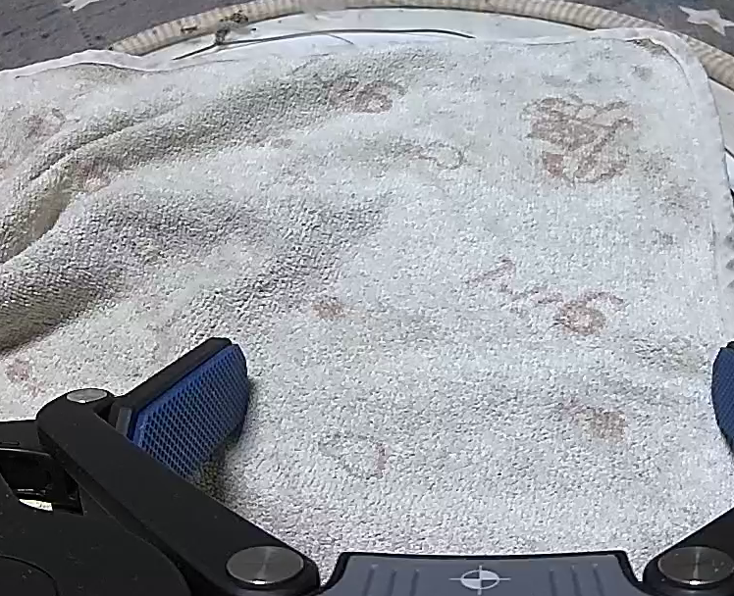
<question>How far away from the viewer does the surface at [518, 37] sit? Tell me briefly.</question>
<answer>The surface at [518, 37] sits 257 millimetres from the camera.</answer>
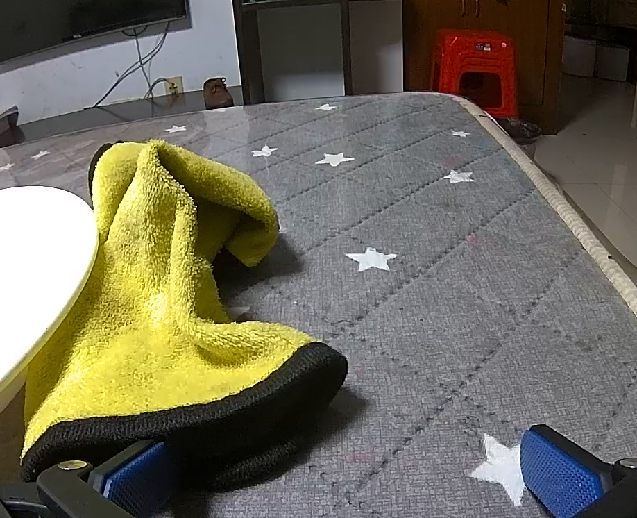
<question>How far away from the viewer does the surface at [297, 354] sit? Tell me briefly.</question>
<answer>The surface at [297, 354] sits 154 millimetres from the camera.</answer>
